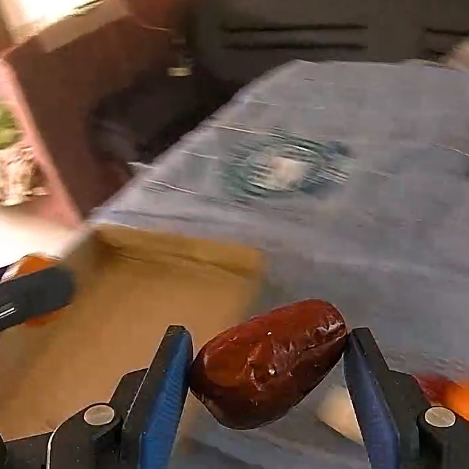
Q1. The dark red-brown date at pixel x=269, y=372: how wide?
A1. 3 centimeters

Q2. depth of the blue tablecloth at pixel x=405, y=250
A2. 34 centimeters

